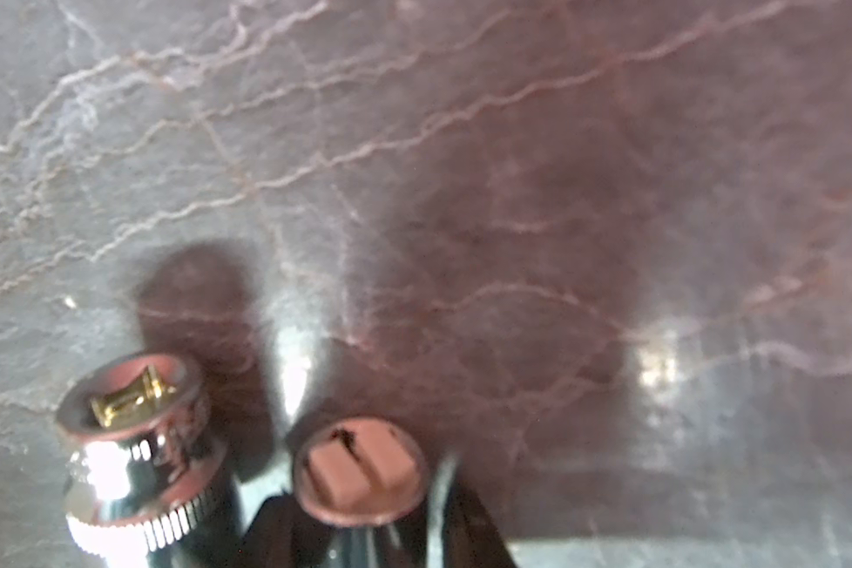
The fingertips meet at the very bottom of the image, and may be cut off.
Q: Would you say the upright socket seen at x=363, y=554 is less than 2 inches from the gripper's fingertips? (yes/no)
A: Yes.
